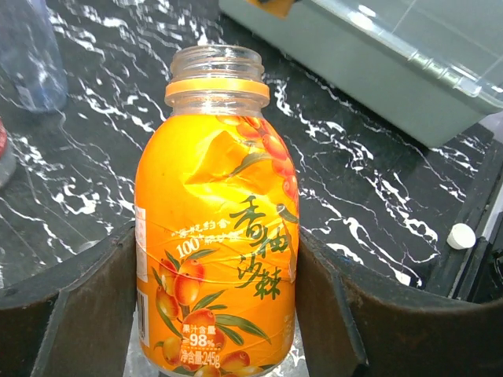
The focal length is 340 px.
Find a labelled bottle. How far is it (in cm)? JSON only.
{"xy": [216, 194], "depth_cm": 10.7}
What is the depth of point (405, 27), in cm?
39.3
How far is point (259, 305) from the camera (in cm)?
6.4
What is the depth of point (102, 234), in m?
0.325
